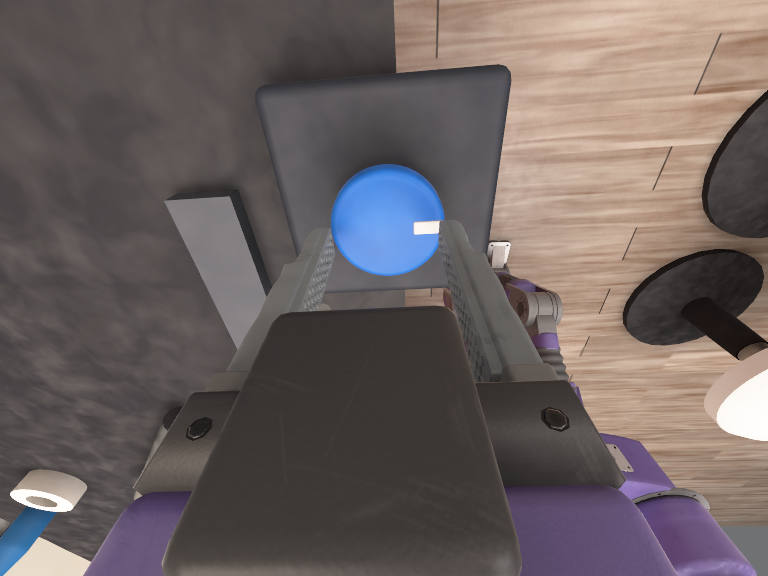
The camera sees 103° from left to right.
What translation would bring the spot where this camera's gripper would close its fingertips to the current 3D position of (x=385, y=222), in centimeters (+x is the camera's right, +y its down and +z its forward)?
(0.0, -1.1, 1.1)

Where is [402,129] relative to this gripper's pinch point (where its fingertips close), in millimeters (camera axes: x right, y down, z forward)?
(10, -68, 17)

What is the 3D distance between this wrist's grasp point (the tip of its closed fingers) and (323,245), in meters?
0.037

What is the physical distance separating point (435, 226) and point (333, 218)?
0.059 m

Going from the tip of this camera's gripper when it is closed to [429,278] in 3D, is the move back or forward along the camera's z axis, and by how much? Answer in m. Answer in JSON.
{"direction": "forward", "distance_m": 0.078}

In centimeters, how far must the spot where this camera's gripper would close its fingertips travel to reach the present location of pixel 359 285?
8.9

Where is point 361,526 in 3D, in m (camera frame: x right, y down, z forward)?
(-0.002, 0.021, 0.026)

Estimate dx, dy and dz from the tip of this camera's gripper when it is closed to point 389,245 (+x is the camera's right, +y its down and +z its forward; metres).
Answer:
(0.003, 0.001, 0.019)

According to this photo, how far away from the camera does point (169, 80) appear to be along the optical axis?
196 mm

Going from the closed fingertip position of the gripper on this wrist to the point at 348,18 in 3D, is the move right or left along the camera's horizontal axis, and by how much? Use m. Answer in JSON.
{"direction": "left", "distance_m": 0.021}

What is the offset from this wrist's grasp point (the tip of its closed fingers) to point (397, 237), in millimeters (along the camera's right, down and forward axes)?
(7, -3, 16)

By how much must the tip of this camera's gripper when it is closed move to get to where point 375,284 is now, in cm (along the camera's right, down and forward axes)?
(-0.8, 2.4, 8.2)

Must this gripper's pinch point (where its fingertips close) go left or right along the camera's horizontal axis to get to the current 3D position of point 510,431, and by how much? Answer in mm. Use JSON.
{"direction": "right", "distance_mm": 22}

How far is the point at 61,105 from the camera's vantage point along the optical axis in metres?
0.205

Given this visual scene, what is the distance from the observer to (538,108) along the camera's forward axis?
0.924 metres

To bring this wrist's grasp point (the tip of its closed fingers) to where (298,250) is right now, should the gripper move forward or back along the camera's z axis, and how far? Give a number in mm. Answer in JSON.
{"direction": "forward", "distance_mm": 66}

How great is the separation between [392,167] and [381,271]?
2.50 inches

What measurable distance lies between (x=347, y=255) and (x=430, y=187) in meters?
0.064

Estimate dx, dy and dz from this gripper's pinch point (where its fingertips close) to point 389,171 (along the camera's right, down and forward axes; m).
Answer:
(0.002, -0.035, -0.004)

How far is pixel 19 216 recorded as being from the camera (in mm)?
252
